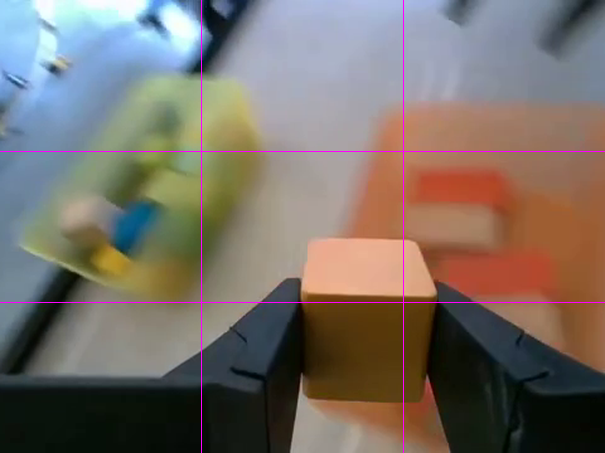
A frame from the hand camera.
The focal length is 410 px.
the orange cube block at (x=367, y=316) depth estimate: 9 centimetres.
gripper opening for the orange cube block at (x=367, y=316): 3 centimetres.
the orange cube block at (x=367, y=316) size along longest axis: 4 centimetres.
